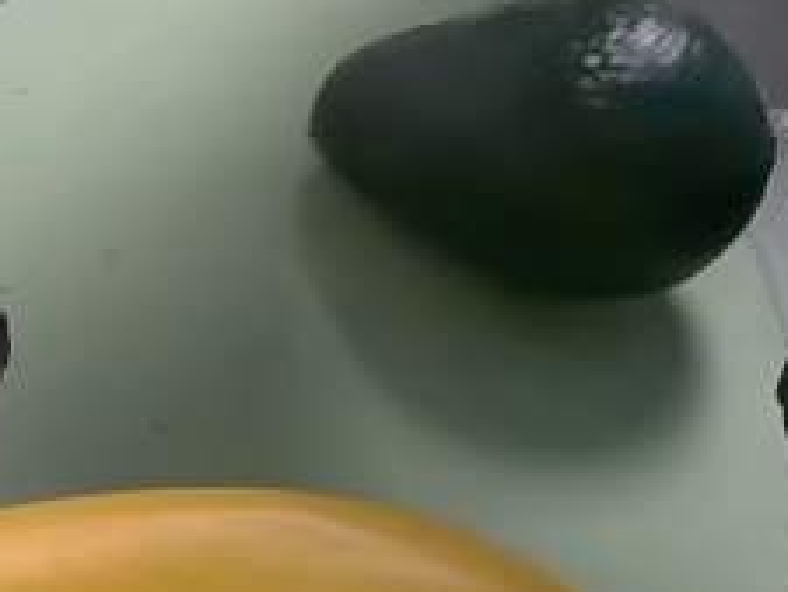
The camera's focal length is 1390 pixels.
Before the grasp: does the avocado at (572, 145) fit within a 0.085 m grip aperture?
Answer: yes
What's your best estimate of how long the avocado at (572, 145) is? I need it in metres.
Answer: 0.092 m
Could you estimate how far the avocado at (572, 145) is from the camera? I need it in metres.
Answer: 0.263 m
